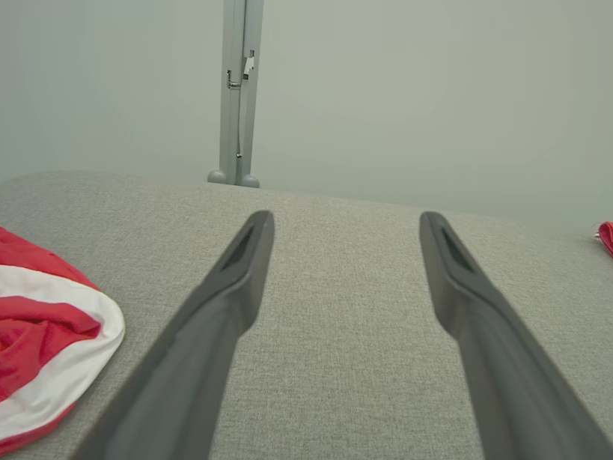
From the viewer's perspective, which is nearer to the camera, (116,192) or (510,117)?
(116,192)

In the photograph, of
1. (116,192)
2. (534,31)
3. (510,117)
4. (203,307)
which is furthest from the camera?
(510,117)

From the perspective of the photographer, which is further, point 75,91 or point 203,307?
point 75,91

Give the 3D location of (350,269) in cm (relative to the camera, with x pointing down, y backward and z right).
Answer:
(3.4, -32.4, 3.9)

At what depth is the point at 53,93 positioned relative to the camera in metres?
0.67

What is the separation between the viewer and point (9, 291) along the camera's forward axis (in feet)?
0.77

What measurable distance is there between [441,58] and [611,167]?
44.0 cm

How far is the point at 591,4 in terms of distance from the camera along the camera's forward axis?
548 mm

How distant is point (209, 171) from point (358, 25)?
0.40 metres

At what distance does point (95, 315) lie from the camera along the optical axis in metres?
0.23

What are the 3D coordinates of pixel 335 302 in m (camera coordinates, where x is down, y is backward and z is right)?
(0.056, -0.288, 0.023)

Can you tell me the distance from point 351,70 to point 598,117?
49.3cm

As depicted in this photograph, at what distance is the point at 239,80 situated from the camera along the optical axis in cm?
65.2

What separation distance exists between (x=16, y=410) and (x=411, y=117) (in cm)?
66.7

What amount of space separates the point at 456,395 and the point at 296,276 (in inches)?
5.70

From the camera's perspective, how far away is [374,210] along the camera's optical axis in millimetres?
450

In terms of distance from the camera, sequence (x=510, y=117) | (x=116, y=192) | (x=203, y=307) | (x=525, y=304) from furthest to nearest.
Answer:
(x=510, y=117) > (x=116, y=192) > (x=525, y=304) > (x=203, y=307)

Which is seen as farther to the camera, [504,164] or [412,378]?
[504,164]

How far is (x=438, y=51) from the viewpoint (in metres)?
0.61

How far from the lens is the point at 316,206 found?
437 millimetres

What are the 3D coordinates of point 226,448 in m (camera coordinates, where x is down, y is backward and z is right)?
(0.114, -0.199, -0.042)

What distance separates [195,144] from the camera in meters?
0.71

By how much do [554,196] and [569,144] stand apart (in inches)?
4.58
